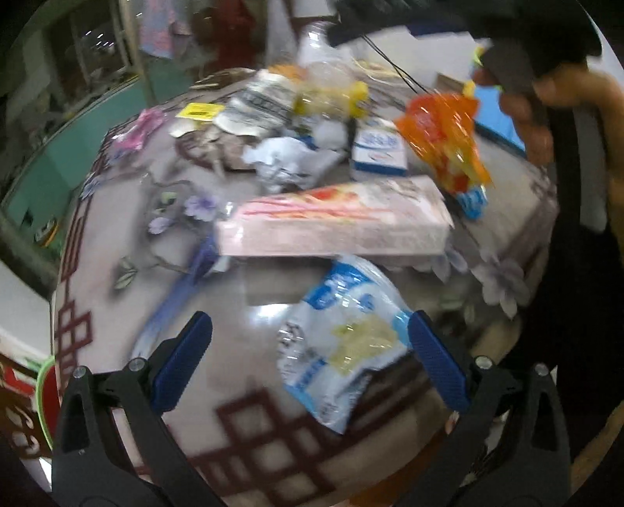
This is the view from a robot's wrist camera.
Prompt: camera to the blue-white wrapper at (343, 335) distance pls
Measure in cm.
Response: Roughly 13.5 centimetres

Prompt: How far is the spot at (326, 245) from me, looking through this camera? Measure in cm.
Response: Roughly 16.1 centimetres

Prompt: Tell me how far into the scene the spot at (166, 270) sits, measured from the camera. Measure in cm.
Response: Roughly 19.1 centimetres

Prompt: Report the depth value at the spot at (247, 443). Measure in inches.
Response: Roughly 4.4 inches

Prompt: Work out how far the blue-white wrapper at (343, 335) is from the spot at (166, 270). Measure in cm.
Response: Roughly 16.5 centimetres

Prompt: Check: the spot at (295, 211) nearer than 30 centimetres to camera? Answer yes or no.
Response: Yes

